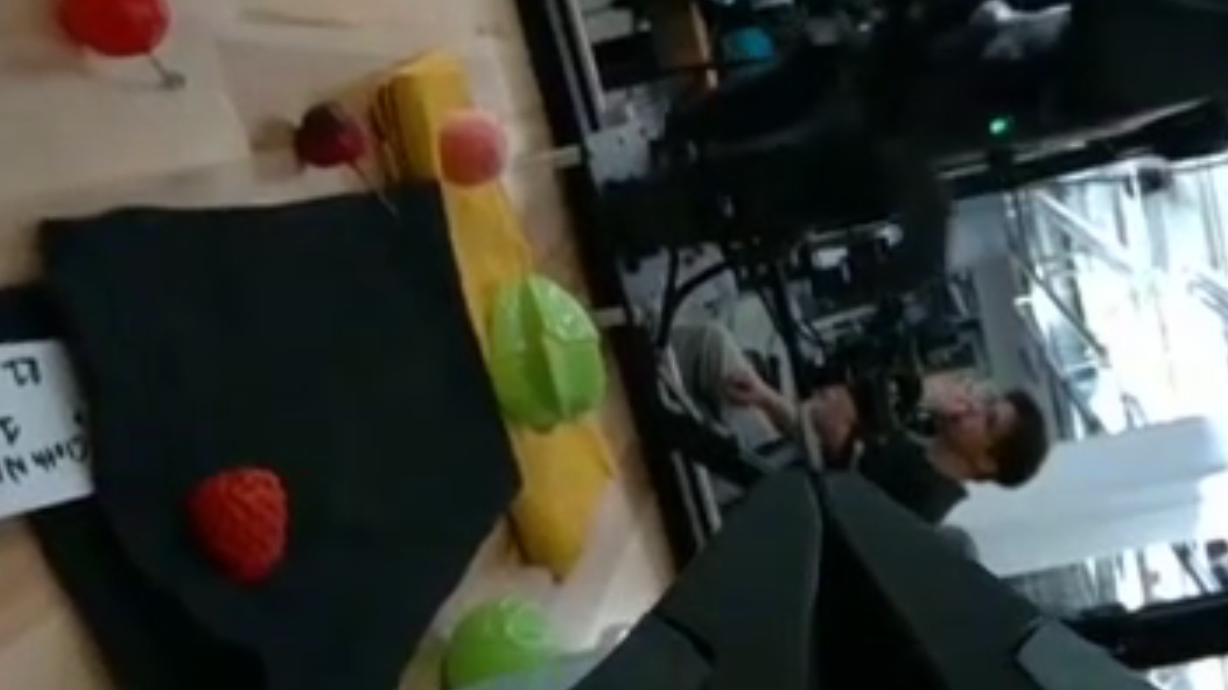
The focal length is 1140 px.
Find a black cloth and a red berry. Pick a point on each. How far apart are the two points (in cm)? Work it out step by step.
Black cloth: at (267, 327), depth ≈ 33.7 cm
Red berry: at (243, 495), depth ≈ 28.7 cm
Offset in the image plane ≈ 4.5 cm
Depth offset = 33.7 - 28.7 = 5.0 cm
Straight-line distance = √(offset in the image plane² + depth offset²) = √(4.5² + 5.0²) = 6.7 cm
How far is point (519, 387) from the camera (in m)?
0.502
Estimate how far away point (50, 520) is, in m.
0.245
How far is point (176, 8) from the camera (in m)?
0.340
